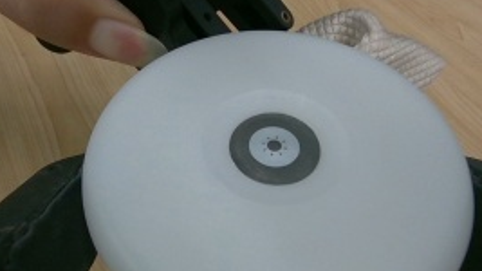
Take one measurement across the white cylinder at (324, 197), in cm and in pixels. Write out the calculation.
Physical size ~ 6.7 cm
Edges: (83, 197), (470, 197)
Apparent size = 470 - 83 = 387 px
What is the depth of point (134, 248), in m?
0.061
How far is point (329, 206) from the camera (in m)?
0.064
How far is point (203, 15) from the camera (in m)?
0.132
